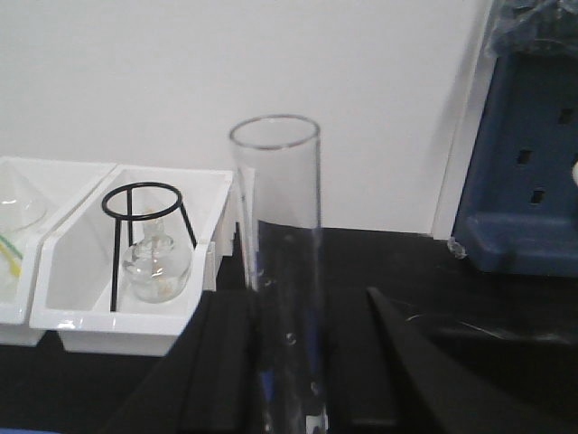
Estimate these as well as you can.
estimated 3D distance, point <295, 284> to point <439, 23>	525 mm
estimated 3D distance, point <98, 225> to point <560, 211>	593 mm
estimated 3D distance, point <368, 71> to point <306, 334>	516 mm
farther item, point <98, 225> vs point <295, 284>	point <98, 225>
extra depth of point <368, 71> over point <306, 334>	467 mm
more remote of point <560, 211> and point <361, 324>	point <560, 211>
